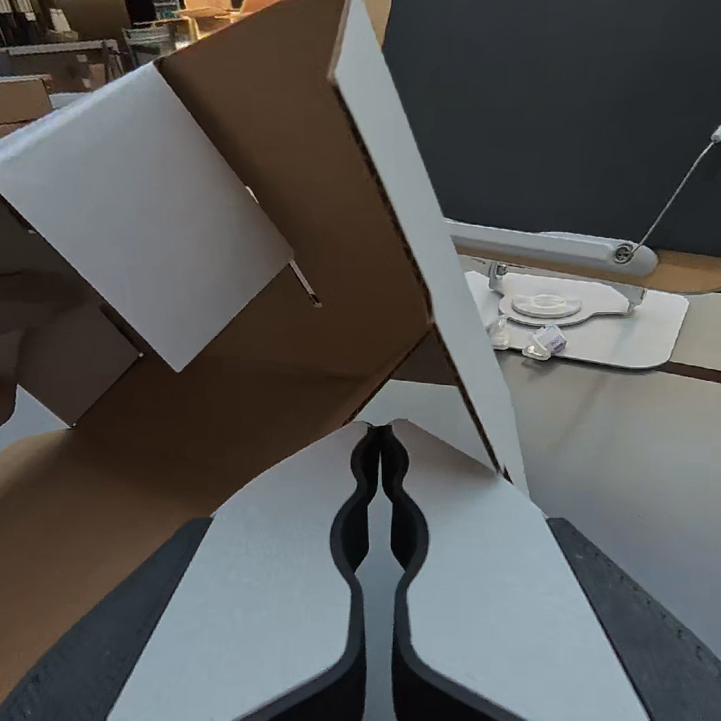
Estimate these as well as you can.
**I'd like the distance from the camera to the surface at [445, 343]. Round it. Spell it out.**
eleven centimetres

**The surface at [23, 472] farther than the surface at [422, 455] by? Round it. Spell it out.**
fourteen centimetres

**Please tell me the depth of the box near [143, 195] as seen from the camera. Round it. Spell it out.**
fifteen centimetres

